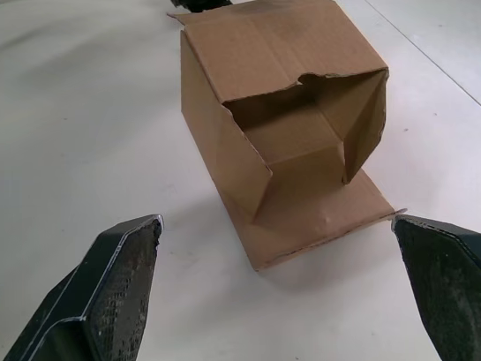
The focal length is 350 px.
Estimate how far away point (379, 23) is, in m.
0.368
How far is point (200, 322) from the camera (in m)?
0.193
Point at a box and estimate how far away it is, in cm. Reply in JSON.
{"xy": [284, 79], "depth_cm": 19.8}
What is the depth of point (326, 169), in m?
0.247
